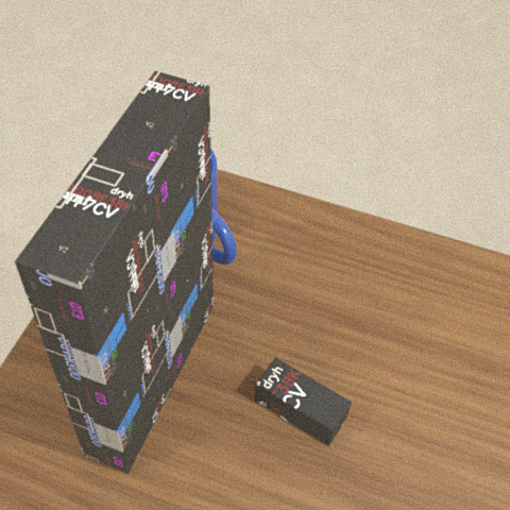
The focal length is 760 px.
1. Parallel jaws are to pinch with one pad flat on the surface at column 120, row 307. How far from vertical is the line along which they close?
90 degrees
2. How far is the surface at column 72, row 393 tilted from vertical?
0 degrees
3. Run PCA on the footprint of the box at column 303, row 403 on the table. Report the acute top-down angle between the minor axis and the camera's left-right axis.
59 degrees
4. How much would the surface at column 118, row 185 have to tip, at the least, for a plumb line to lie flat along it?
90 degrees
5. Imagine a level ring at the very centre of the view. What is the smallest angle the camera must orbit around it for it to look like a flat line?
52 degrees
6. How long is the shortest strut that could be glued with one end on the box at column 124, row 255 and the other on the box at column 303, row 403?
58 mm
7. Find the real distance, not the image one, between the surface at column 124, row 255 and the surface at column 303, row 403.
196 mm
